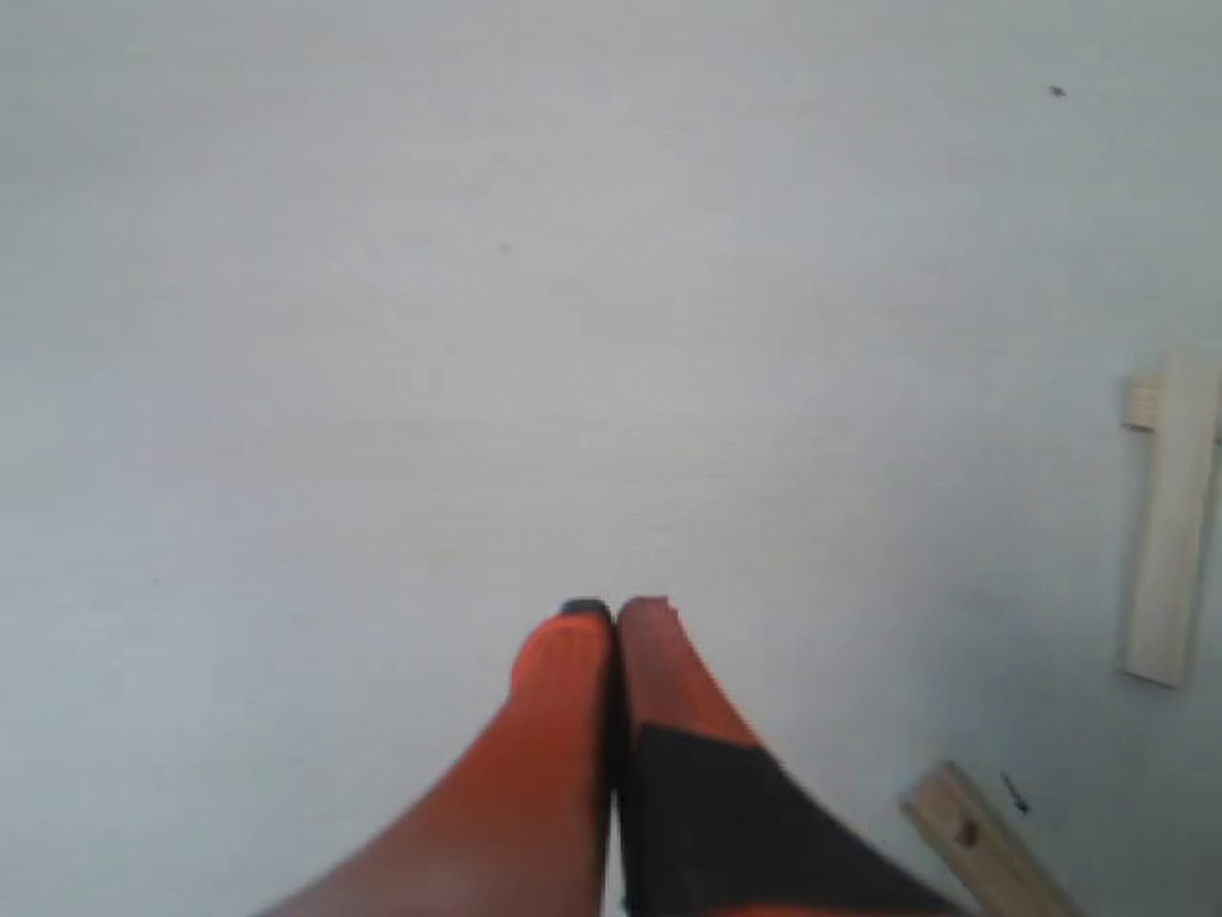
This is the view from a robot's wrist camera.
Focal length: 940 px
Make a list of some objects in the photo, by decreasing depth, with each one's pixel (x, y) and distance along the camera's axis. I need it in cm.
- wooden block: [1142, 392]; 34.5 cm
- wooden block: [1161, 614]; 32.1 cm
- wooden block: [946, 809]; 29.1 cm

